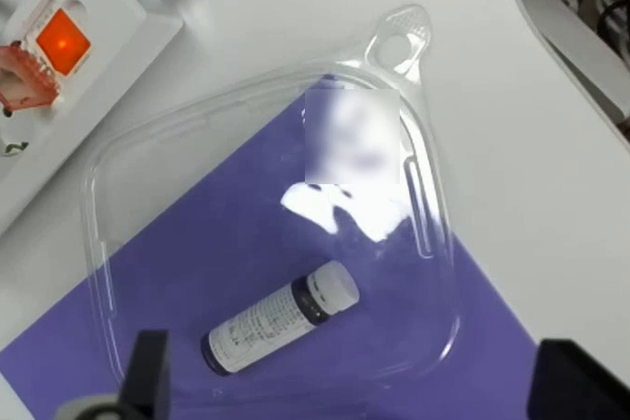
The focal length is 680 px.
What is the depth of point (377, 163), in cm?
30.1
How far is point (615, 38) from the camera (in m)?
0.824
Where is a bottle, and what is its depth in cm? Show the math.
Position in the image: (320, 295)
Edges: (206, 362), (351, 277)
Size in the image = sqrt((351 - 206)^2 + (362 - 277)^2) = 168 px
True size ≈ 8.0 cm
Distance from the camera = focal length * true size / size in the image = 680 * 8.0 / 168 = 32.4 cm
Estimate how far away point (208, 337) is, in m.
0.329
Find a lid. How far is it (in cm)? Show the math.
Position in the image: (271, 184)
Edges: (87, 237), (441, 198)
Size in the image = sqrt((441 - 87)^2 + (237 - 198)^2) = 356 px
True size ≈ 18.3 cm
Distance from the camera = focal length * true size / size in the image = 680 * 18.3 / 356 = 35.0 cm
